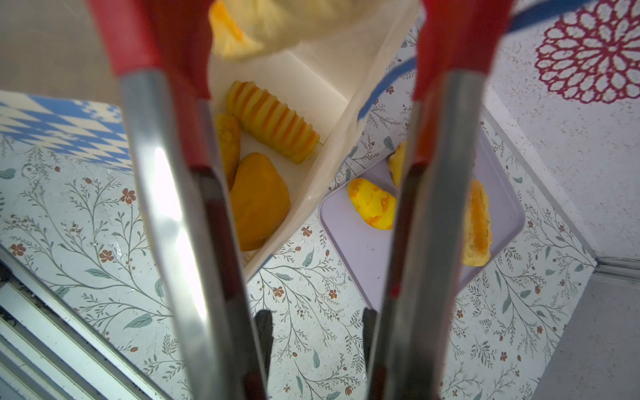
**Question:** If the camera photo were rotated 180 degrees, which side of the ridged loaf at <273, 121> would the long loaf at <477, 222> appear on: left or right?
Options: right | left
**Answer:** left

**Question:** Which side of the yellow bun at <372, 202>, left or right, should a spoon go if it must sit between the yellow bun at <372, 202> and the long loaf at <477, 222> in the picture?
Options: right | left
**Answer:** right

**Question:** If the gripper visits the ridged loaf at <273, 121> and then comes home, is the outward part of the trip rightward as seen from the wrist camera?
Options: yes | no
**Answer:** no

